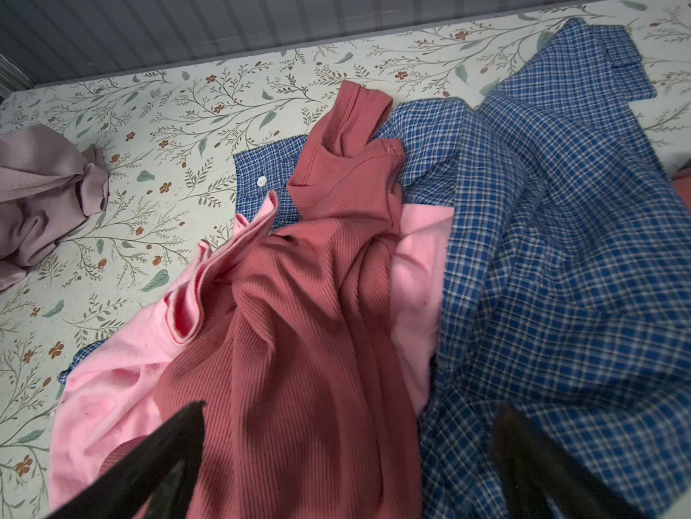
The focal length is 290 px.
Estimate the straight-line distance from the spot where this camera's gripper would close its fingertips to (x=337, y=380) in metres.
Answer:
0.035

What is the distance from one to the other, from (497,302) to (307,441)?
0.369ft

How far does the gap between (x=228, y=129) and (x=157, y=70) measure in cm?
24.0

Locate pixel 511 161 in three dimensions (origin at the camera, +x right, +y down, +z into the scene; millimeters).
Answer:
(107, -59, 184)

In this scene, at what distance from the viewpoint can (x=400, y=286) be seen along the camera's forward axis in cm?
16.3

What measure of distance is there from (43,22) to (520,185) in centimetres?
79.8

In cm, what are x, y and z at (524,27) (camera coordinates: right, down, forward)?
(21.6, -26.2, 34.3)

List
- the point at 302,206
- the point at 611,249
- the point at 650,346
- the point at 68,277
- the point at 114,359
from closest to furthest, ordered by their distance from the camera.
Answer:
the point at 650,346
the point at 611,249
the point at 114,359
the point at 302,206
the point at 68,277

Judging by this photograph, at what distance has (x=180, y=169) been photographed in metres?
0.382

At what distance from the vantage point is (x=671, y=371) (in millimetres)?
120

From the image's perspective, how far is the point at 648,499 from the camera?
0.383 feet

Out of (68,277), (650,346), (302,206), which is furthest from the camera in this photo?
(68,277)

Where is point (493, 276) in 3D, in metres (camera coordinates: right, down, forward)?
(0.080, 0.009, 0.156)

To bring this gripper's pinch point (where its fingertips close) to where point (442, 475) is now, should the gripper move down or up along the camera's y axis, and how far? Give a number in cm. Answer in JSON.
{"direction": "down", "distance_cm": 4.5}

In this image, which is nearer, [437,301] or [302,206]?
[437,301]

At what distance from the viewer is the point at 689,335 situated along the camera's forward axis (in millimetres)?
116

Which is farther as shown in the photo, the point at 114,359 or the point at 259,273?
the point at 114,359

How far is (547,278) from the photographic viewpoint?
160mm

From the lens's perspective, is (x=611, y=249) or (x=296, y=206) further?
(x=296, y=206)

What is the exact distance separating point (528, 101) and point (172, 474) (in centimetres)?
37.0

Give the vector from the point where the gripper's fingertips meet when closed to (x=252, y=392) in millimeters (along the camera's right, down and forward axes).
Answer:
(-40, 5, 31)

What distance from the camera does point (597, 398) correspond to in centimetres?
12.7

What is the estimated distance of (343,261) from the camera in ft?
0.511

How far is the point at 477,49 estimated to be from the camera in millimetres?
347

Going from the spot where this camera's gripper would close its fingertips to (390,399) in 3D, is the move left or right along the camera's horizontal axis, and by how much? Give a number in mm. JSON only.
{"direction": "right", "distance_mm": 21}

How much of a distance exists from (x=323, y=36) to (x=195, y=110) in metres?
0.228

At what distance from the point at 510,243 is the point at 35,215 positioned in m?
0.523
